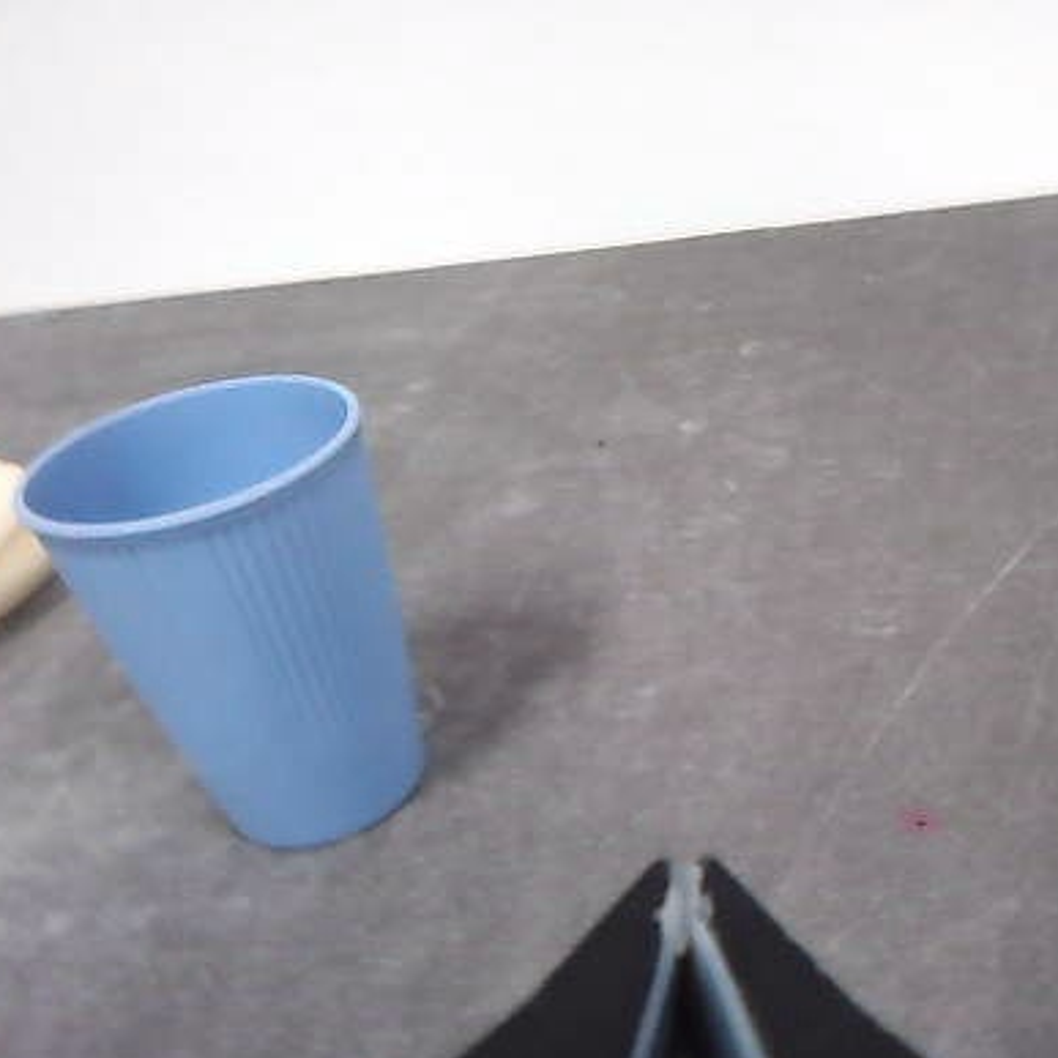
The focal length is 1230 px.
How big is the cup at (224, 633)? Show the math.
Real size: about 12.2 cm
Opposite edges: (176, 392), (266, 843)
Apparent size = sqrt((266 - 176)^2 + (843 - 392)^2) = 460 px
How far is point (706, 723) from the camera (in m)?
0.352
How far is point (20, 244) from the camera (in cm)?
81.4
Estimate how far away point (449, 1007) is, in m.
0.282
